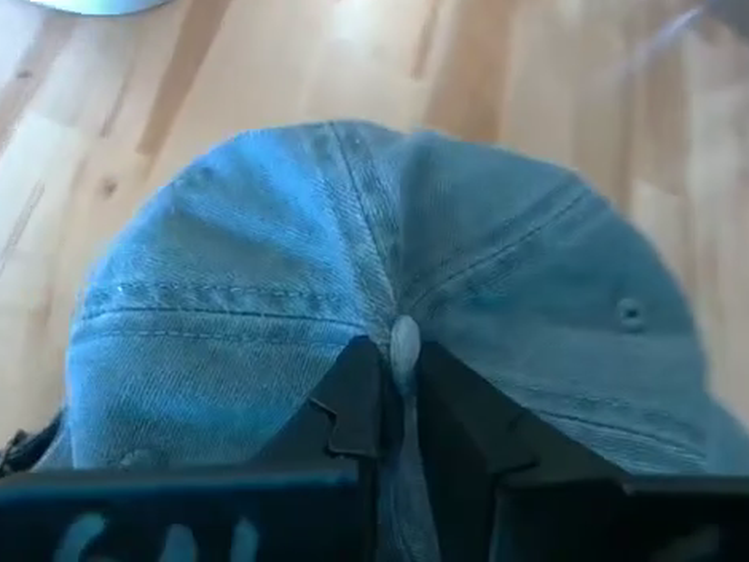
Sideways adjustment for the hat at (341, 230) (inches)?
Left by 0.6 in.
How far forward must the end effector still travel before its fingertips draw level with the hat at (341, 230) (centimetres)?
1.1 cm.
